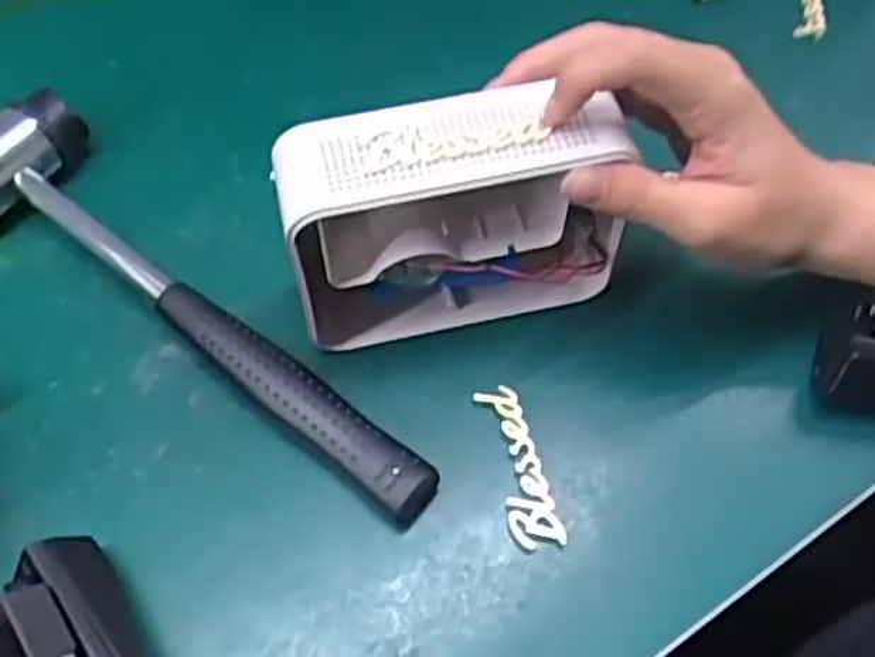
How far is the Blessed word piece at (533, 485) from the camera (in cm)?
35.5
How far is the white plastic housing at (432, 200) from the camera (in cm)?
35.0
